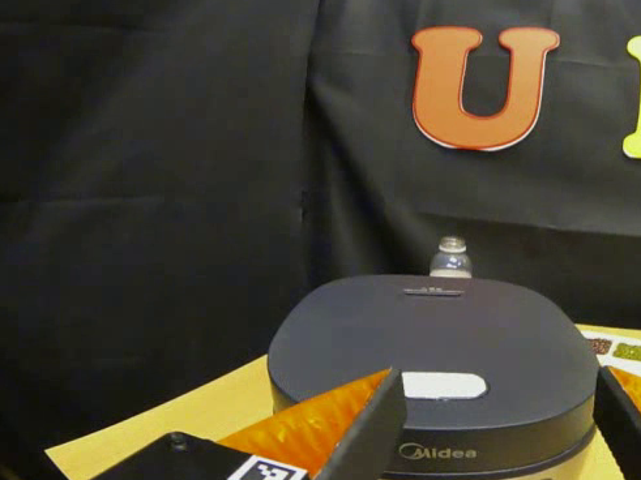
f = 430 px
What depth would a depth sensor at the camera report for the closed rice cooker @ [434, 402]? Roughly is fine. Tell me briefly.
Maybe 195mm.
Can you tell me which is farther away, pixel [449, 433] or pixel [315, 63]? Tell me briefly.
Pixel [315, 63], it's more distant.
So how far away from us is pixel [468, 155] in this picture? Roughly is fine. Tell me briefly.
Pixel [468, 155] sits about 780mm away.
Given 400mm, is pixel [461, 338] nearer the camera than that?
Yes
i need the depth for pixel [250, 407]
Roughly is fine. Tell me briefly.
Pixel [250, 407] sits about 472mm away.
